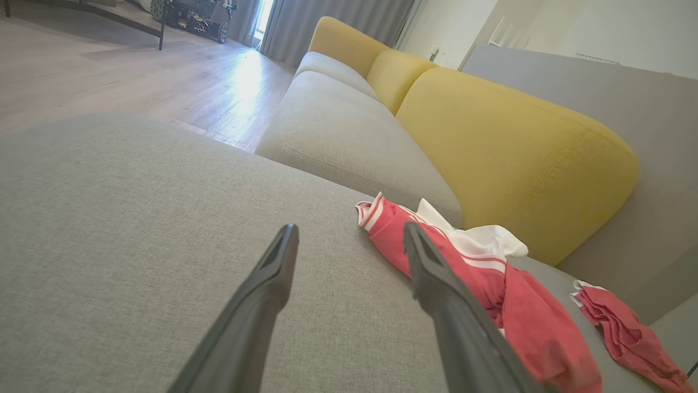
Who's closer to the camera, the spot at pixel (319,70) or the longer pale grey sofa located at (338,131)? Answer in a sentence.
In the depth comparison of the spot at pixel (319,70) and the longer pale grey sofa located at (338,131), the closer one is the longer pale grey sofa located at (338,131).
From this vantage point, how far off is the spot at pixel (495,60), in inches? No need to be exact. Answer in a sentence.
The camera is separated from the spot at pixel (495,60) by 55 inches.
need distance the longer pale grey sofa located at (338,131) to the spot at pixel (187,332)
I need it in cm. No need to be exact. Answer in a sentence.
The 3D distance between the longer pale grey sofa located at (338,131) and the spot at pixel (187,332) comes to 60 centimetres.
